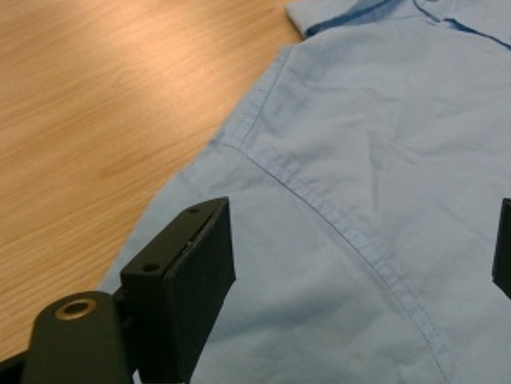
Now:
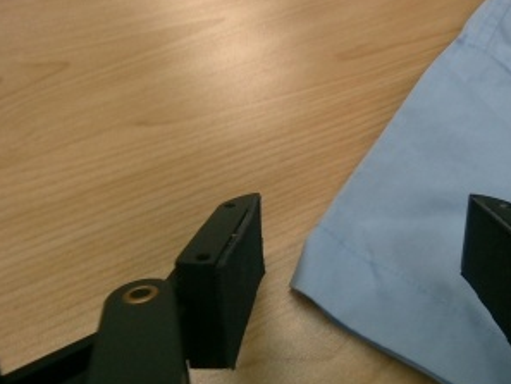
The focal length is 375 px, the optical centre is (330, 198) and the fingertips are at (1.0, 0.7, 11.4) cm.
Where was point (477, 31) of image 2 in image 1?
[235, 125]
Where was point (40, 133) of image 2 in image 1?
out of view
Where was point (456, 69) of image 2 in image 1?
[198, 179]
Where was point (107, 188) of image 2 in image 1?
out of view
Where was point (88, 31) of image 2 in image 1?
out of view
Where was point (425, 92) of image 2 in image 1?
[166, 201]
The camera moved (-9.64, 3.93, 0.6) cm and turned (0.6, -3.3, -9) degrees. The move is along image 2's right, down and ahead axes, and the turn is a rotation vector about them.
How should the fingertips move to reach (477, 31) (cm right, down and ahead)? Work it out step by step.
In image 1: (235, 125)
Lens distortion: small
Corrected for the turn = (235, 125) rotated by (-0.6, 3.3, 9) degrees = (270, 118)
Disparity in x = 270 - 477 = -207 px
Pixels from centre = 270 - 330 = -60 px
Depth = (focal length * move right - pixels from centre * move ahead) / disparity = (375 * (-9.64) - (-60) * 0.6) / (-207) = (-3615 - (-36)) / (-207) = -3579 / (-207) = 17.3 cm
Right of the camera = (x - centre x) * depth / focal length = (477 - 330) * 17.3 / 375 = 6.8 cm
Down from the camera = (y - centre y) * depth / focal length = (31 - 198) * 17.3 / 375 = -7.7 cm
Offset = (right, down, depth) - fingertips = (6.8, -7.7, 17.3) - (1.0, 0.7, 11.4) = (5.8, -8.4, 5.9) cm
Is that point where the fingertips would close? no
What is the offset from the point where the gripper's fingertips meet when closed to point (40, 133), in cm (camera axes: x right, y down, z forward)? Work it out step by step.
In image 1: out of view, so can't triangulate
Estimated depth: about 14.0 cm
Right of the camera: about -11.0 cm
Down from the camera: about -2.5 cm
Offset = (right, down, depth) - fingertips = (-11.0, -2.5, 14.0) - (1.0, 0.7, 11.4) = (-12.0, -3.2, 2.6) cm
Is that point where the fingertips would close? no
